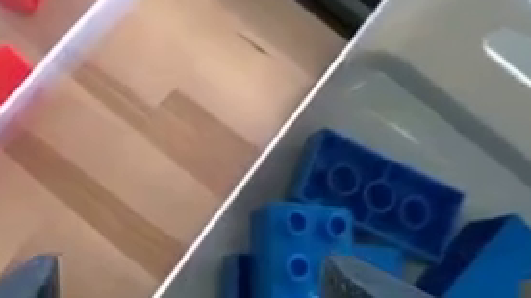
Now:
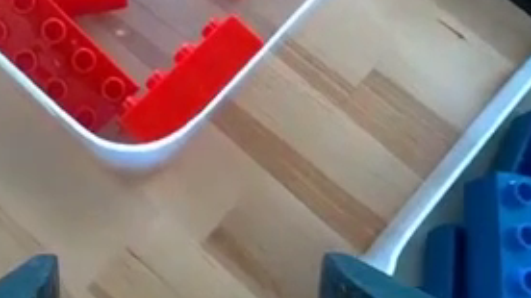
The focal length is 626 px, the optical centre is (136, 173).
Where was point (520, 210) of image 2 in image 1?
[292, 241]
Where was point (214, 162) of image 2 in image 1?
[6, 194]
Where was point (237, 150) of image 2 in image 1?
[32, 181]
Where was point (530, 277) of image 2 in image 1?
out of view
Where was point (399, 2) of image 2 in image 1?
[200, 18]
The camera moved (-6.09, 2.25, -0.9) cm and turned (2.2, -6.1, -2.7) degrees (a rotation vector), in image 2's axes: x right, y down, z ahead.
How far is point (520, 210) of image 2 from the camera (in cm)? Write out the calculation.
Same point in image 1: (292, 241)
Lens distortion: small
With the camera's turn undone = (292, 241) rotated by (-2.2, 6.1, 2.7) degrees = (362, 277)
Disparity in x = 362 - 520 = -158 px
Pixels from centre = 362 - 136 = 226 px
Depth = (focal length · move right - pixels from centre · move ahead) / disparity = (626 · (-6.09) - 226 · (-0.9)) / (-158) = (-3812.34 - (-203.4)) / (-158) = -3608.94 / (-158) = 22.8 cm
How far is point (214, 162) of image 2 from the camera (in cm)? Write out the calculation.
Same point in image 1: (6, 194)
Lens distortion: small
With the camera's turn undone = (6, 194) rotated by (-2.2, 6.1, 2.7) degrees = (73, 213)
Disparity in x = 73 - 214 = -141 px
Pixels from centre = 73 - 136 = -63 px
Depth = (focal length · move right - pixels from centre · move ahead) / disparity = (626 · (-6.09) - (-63) · (-0.9)) / (-141) = (-3812.34 - 56.7) / (-141) = -3869.04 / (-141) = 27.4 cm
